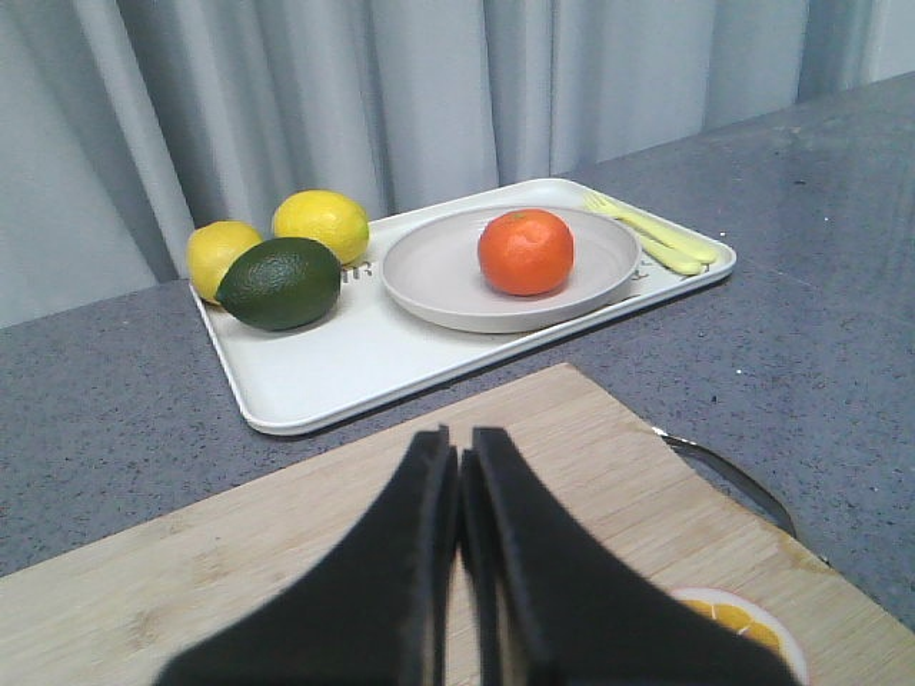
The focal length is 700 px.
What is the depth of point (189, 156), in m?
0.617
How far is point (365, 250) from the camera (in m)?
0.631
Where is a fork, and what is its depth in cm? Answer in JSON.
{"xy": [675, 249], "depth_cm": 55.8}
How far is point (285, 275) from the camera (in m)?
0.479
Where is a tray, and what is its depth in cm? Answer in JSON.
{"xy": [296, 382], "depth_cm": 45.2}
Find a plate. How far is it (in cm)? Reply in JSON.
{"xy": [431, 270], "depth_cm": 58.5}
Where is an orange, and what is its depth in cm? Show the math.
Location: (525, 249)
Endpoints: (478, 252), (574, 252)
Span in the image = 574 - 478 = 96 px
True span ≈ 6.9 cm
Depth = focal length · true span / span in the image = 700 · 6.9 / 96 = 50.3 cm
